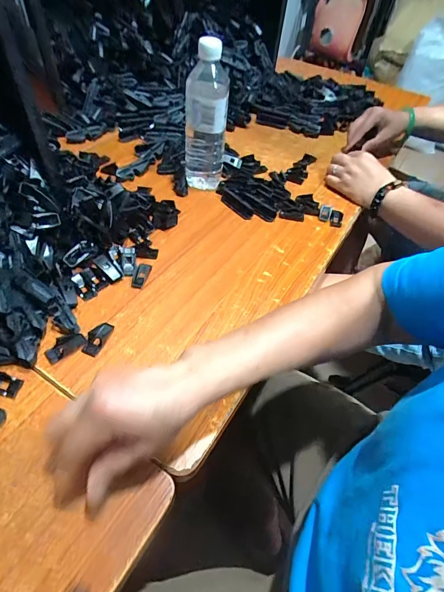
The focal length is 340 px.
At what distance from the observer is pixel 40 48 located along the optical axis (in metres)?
0.652

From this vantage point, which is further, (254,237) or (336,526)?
(254,237)

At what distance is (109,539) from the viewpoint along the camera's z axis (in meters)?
0.274

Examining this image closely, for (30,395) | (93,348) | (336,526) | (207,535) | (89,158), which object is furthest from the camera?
(207,535)

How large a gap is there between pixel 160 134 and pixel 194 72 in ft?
0.763

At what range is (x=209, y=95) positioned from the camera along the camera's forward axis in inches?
19.61

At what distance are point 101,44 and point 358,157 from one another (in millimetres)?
607

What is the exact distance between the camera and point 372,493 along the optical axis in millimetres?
246

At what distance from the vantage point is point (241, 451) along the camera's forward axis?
0.754 metres

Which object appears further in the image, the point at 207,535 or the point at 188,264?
the point at 207,535

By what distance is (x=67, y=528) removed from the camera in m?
0.275

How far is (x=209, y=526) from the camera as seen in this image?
67.9cm

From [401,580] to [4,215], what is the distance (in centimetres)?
52.5

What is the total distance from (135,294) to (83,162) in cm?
32.1

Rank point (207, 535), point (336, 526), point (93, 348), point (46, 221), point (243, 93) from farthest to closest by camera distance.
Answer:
point (243, 93), point (207, 535), point (46, 221), point (93, 348), point (336, 526)

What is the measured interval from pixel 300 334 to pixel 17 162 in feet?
1.488

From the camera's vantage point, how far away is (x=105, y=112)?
696mm

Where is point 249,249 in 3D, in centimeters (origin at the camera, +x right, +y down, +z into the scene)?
(4.1, -7.1, 50.9)

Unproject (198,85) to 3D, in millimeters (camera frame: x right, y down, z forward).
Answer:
(-33, -304, 488)

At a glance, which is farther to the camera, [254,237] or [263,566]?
[263,566]

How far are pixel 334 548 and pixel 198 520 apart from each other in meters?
0.511

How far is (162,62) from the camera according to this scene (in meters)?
0.811

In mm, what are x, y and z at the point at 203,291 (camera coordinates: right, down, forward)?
(-25, -7, 454)
